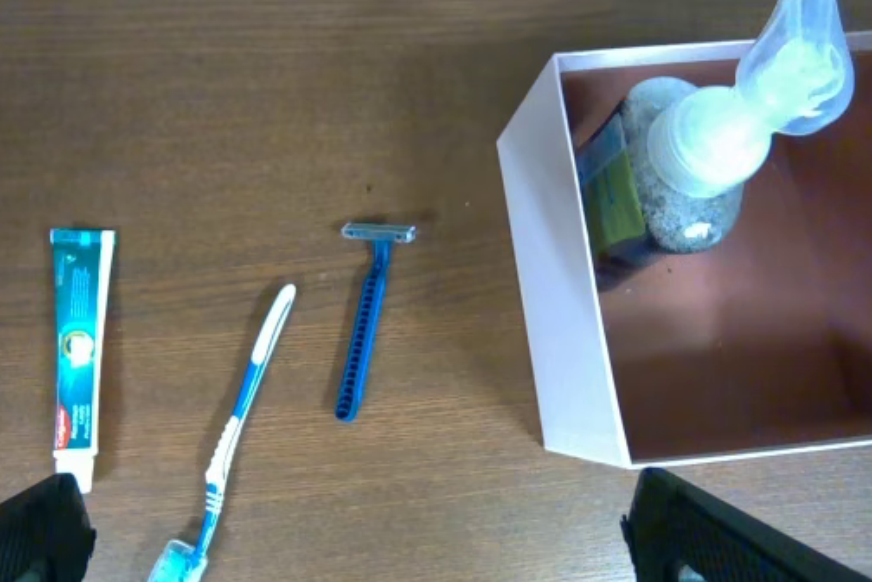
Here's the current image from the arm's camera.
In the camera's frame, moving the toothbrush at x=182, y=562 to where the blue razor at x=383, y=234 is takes 105 millimeters to the right, 174 millimeters up and 39 millimeters forward.
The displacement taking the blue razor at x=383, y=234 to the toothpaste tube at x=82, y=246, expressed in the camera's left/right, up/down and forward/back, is 171 millimeters to the left, 8 millimeters down and 11 millimeters back.
